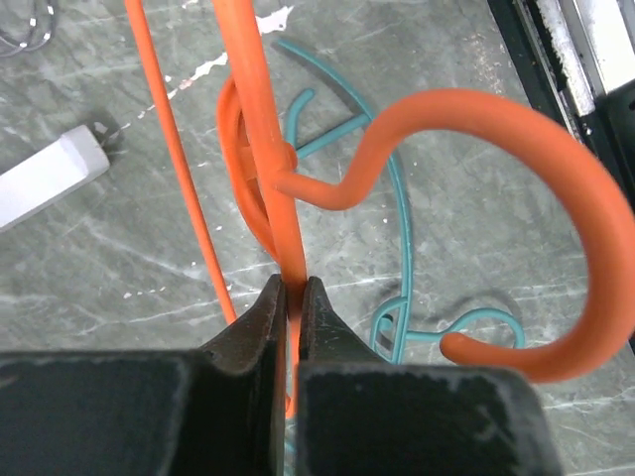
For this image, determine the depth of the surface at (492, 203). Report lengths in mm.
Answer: Depth: 272 millimetres.
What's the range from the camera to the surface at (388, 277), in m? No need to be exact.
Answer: The surface at (388, 277) sits about 0.29 metres away.
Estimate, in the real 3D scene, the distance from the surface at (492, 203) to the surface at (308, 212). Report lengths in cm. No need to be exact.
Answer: It comes to 13 centimetres.
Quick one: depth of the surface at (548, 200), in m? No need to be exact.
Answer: The surface at (548, 200) sits about 0.27 metres away.
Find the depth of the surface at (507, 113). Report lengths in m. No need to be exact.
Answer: Estimated at 0.06 metres.
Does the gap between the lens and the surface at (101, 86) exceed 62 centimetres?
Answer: no
